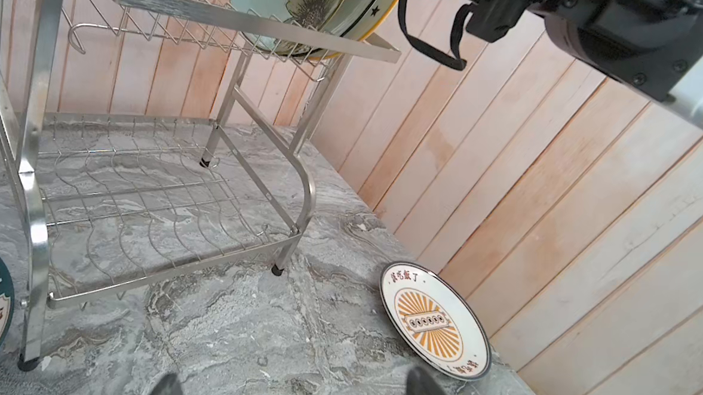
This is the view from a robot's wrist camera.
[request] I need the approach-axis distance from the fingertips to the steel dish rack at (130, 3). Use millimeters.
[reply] Close to 166 mm.
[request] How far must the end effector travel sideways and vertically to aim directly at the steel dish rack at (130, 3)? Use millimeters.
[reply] Translate 89 mm left and 60 mm up.
